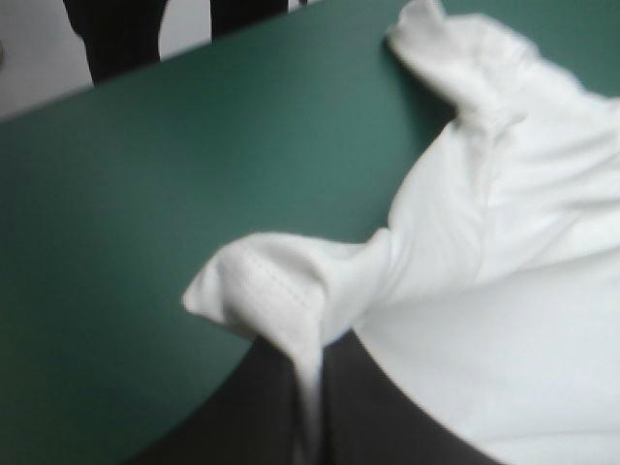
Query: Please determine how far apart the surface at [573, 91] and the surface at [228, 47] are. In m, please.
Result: 0.356 m
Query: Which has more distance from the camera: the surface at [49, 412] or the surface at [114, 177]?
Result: the surface at [114, 177]
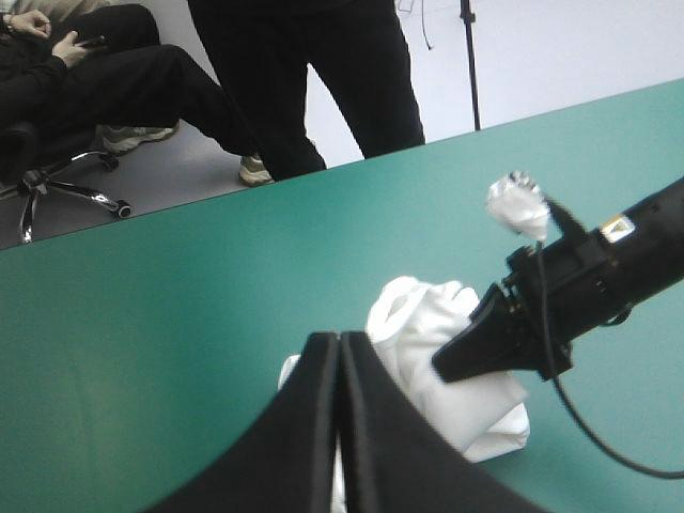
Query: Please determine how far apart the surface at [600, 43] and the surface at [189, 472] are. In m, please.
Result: 2.254 m
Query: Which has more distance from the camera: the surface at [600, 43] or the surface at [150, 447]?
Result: the surface at [600, 43]
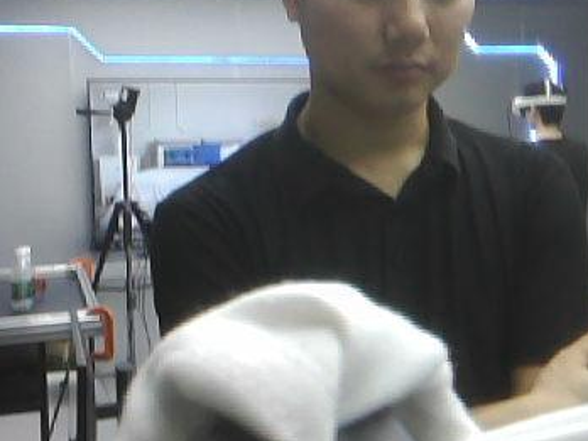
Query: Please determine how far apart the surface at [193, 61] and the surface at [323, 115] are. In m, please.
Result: 4.304 m
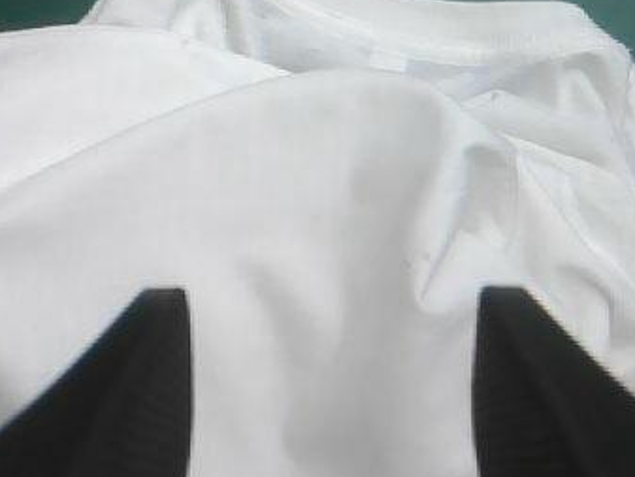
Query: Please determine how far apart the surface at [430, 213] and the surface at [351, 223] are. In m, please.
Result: 0.028 m
